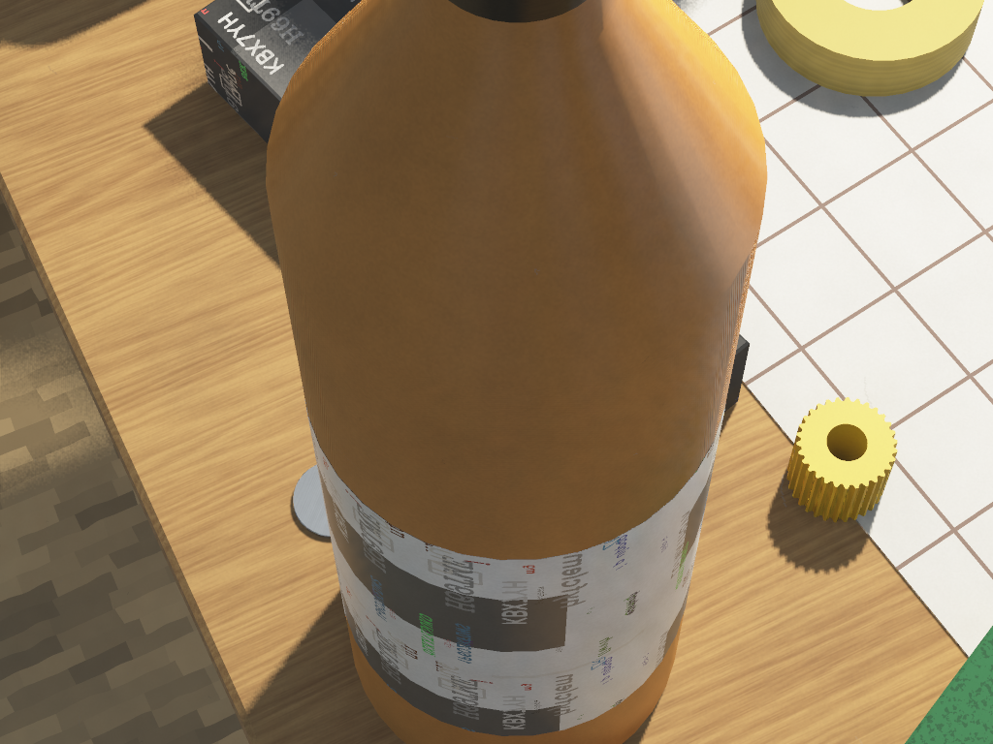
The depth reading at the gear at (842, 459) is 61.9 centimetres.
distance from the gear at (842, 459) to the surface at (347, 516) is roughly 19.9 centimetres
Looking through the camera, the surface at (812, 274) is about 64.6 centimetres away.
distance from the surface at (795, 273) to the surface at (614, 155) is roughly 30.2 centimetres
